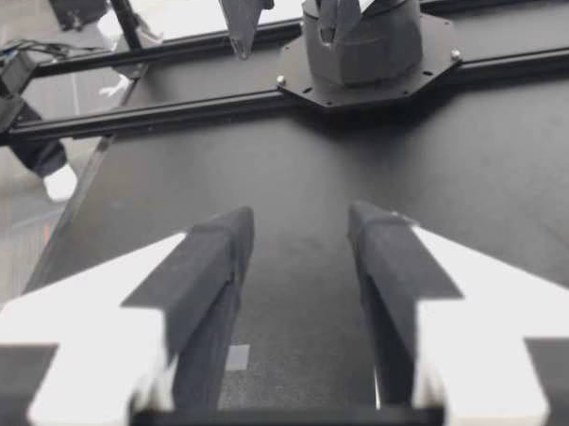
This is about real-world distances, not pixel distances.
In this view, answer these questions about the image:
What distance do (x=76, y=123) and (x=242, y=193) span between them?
10.75 inches

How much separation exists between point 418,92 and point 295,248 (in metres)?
0.229

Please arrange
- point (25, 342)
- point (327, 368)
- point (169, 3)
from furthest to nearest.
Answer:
point (169, 3), point (327, 368), point (25, 342)

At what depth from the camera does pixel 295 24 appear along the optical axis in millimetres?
829

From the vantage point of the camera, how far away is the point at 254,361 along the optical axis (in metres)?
0.436

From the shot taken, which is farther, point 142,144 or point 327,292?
point 142,144

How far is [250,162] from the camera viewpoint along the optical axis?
0.631 m

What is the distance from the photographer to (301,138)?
0.647 metres

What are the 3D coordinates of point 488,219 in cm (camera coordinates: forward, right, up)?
(49.7, 16.8, -0.5)

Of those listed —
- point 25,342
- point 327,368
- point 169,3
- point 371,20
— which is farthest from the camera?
point 169,3

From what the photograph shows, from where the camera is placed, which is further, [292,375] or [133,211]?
[133,211]

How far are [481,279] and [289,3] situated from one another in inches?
35.09

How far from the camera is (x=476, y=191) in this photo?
1.721 feet

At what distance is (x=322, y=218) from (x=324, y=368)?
16.0 cm

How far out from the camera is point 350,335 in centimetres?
43.7

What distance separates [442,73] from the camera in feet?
2.083

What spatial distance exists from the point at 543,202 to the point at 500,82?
0.197 m

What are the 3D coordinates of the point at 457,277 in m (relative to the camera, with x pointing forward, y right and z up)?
(0.076, 0.022, -0.008)

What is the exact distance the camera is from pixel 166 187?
2.064ft

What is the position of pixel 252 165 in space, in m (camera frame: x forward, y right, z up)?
(0.628, -0.033, 0.050)

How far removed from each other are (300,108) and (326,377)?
0.363 m

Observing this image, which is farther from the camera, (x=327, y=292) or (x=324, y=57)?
(x=324, y=57)

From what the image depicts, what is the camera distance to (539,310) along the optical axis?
0.219ft
